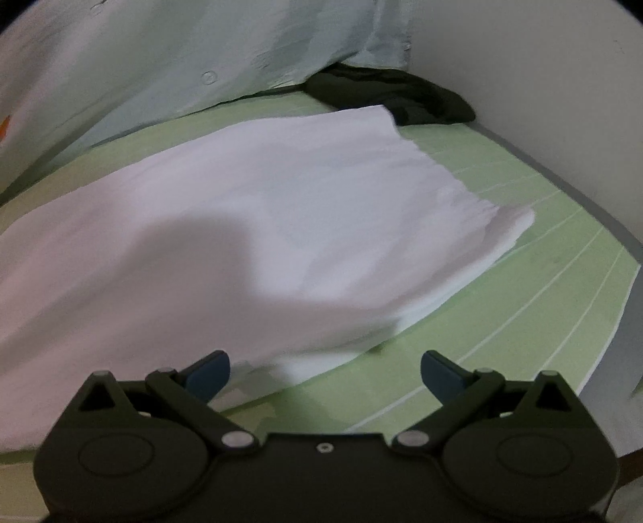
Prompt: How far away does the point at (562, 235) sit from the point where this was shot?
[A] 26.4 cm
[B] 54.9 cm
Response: A

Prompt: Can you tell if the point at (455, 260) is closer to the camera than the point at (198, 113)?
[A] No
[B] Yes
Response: B

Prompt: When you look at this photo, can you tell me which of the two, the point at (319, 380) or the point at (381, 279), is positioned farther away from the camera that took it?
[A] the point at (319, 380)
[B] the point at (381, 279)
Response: B

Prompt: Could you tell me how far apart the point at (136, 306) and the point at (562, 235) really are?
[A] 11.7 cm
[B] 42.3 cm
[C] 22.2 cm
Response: B

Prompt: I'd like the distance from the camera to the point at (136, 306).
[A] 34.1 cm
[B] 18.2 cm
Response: B

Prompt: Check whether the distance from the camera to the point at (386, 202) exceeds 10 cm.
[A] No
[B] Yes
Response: B

